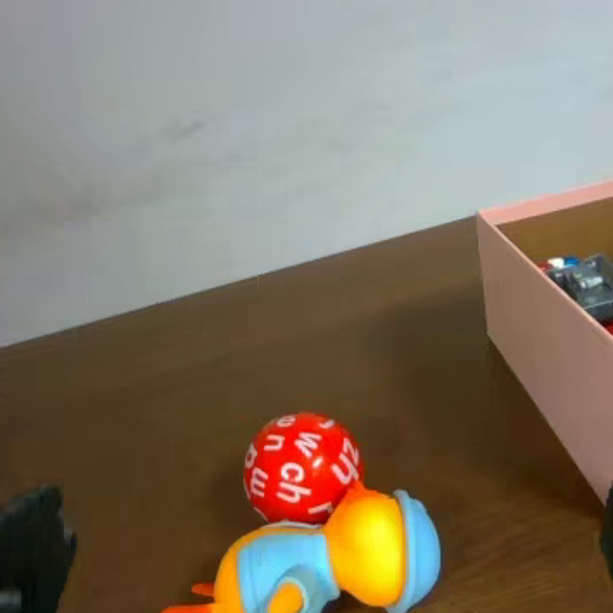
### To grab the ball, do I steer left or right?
left

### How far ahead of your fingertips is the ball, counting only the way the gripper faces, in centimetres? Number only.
15.2

